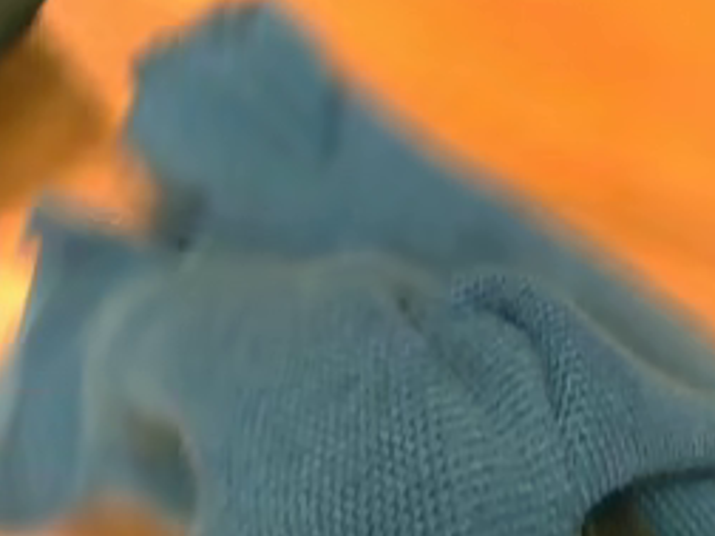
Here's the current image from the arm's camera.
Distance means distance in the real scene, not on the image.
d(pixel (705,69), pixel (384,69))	9.9 in.
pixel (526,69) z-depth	23.1 in.
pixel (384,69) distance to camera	21.9 in.
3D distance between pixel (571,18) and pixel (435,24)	4.2 in.
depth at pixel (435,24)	22.7 in.
